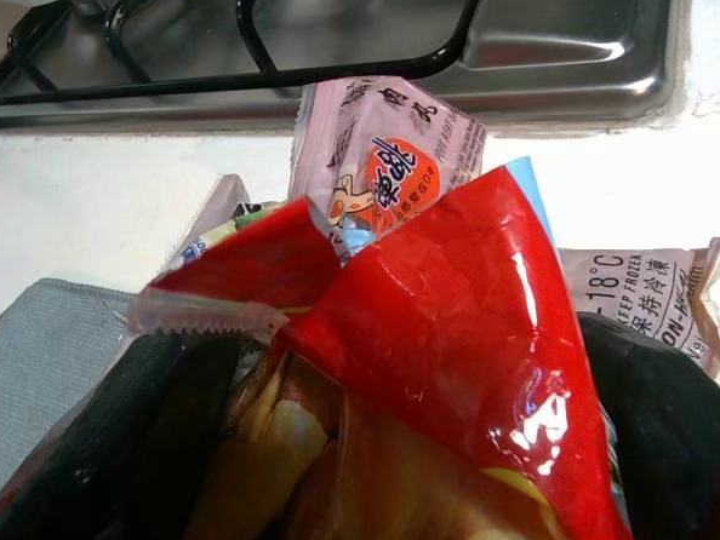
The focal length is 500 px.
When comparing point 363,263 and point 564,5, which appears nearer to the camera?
point 363,263

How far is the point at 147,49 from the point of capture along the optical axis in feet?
1.013

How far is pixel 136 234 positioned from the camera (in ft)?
0.803

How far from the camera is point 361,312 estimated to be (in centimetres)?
6.3

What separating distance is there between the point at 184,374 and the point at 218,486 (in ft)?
0.059

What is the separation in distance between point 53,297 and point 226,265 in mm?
218

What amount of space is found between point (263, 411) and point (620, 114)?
0.523ft

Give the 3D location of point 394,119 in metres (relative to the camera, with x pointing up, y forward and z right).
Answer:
(0.029, 0.096, 0.007)

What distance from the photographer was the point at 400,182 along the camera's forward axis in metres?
0.089

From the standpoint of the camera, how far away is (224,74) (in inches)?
10.43

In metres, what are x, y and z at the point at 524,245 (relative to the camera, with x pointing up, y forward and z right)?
(0.003, 0.062, 0.021)

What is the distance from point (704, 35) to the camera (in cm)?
18.1

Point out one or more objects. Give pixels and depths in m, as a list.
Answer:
- red snack bag (450,331): 0.060 m

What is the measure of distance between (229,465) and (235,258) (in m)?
0.031

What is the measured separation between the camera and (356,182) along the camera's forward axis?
8.6cm

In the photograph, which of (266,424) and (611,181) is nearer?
(266,424)

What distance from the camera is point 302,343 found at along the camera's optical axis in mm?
69

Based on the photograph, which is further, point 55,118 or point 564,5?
point 55,118
